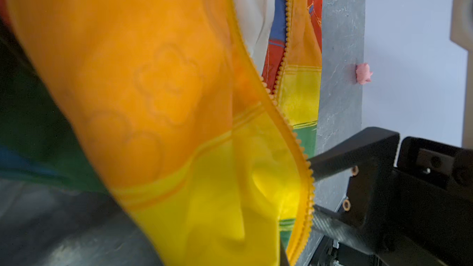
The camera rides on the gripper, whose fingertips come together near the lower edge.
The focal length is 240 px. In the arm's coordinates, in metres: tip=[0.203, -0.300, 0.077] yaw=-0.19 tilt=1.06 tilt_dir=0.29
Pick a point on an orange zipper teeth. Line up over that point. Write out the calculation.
Orange zipper teeth: pixel (307, 188)
Where the gripper would land: (158, 215)
Error right in the image ≈ 0.017 m
Error up in the image ≈ 0.023 m
Image right, in the arm's axes = (cos(yaw), sin(yaw)) = (cos(-0.19), sin(-0.19)) = (0.982, -0.189)
Image up, in the arm's axes = (-sin(yaw), cos(yaw)) = (0.189, 0.982)
Move = error right × image right + error up × image up = 0.017 × (0.982, -0.189) + 0.023 × (0.189, 0.982) = (0.021, 0.019) m
New position = tip + move = (0.203, -0.300) + (0.021, 0.019) = (0.224, -0.281) m
Distance to move = √(0.021² + 0.019²) = 0.028 m
Lined up already (within 0.02 m)? 0.028 ≥ 0.02, so no
